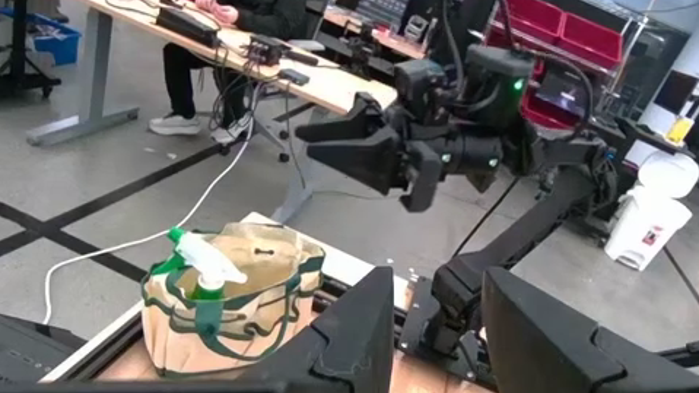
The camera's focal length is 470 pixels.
pixel (502, 70) camera distance	1.4 feet
proximity winner pixel (47, 101) vs pixel (94, 291)	pixel (94, 291)
measured depth of pixel (213, 123)	10.1 feet
